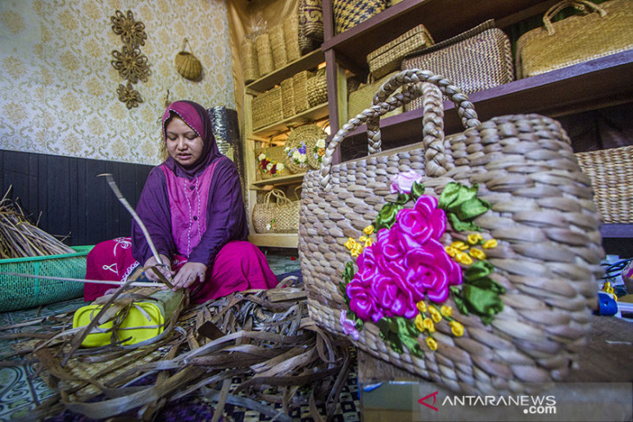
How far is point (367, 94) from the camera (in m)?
1.426
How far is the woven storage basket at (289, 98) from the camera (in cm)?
229.5
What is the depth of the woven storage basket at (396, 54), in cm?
125.9
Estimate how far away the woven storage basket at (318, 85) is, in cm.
206.1
